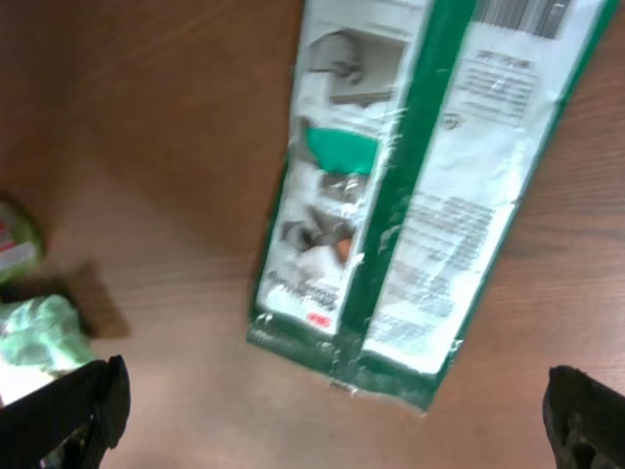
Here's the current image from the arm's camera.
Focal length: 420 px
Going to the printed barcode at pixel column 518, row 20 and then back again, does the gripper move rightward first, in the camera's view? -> Yes.
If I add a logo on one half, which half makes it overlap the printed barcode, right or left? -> Right.
